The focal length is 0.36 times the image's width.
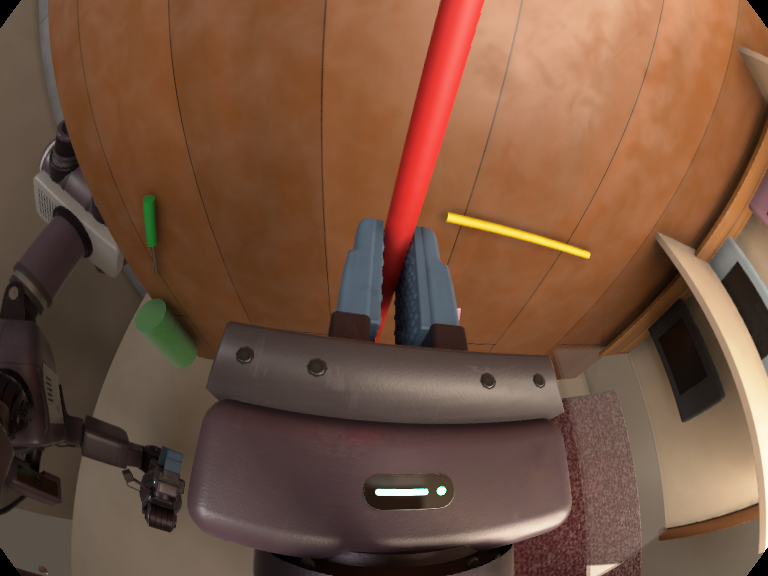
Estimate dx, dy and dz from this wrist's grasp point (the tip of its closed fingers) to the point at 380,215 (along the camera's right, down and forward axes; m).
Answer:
(-0.006, -0.056, 0.139)

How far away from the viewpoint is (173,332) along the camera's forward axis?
0.396 m

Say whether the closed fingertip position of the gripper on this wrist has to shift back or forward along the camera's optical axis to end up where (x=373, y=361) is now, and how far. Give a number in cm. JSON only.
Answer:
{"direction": "back", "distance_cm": 6.5}

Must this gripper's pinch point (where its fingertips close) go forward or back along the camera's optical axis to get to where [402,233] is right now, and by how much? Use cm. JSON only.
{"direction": "back", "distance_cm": 2.4}

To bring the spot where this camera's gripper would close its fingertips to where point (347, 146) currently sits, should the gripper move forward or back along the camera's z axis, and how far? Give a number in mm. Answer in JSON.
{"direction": "forward", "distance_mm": 84}

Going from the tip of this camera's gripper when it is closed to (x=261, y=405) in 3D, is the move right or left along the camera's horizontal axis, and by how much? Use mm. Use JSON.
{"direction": "left", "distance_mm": 31}

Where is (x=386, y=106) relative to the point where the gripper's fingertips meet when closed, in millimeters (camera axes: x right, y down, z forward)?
(-1, -127, 57)

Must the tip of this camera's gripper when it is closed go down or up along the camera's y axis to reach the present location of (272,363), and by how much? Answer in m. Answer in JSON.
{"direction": "down", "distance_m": 0.033}

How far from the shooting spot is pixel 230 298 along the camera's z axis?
37.9 centimetres

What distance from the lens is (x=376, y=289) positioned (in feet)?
0.294

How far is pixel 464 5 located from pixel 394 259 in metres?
0.097

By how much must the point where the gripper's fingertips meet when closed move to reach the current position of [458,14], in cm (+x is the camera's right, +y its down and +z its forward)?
(1.7, -5.7, -8.4)

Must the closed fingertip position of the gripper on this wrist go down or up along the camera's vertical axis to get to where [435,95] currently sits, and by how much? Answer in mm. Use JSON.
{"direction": "up", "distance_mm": 40}

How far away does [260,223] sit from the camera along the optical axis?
27.6 cm

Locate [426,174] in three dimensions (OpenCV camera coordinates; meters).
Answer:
(0.014, -0.038, 0.088)

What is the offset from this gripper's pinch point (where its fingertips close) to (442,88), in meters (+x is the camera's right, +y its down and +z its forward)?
(0.014, -0.041, -0.066)

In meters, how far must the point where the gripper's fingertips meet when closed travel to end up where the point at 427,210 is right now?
0.151

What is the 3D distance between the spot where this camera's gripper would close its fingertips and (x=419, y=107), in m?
0.071
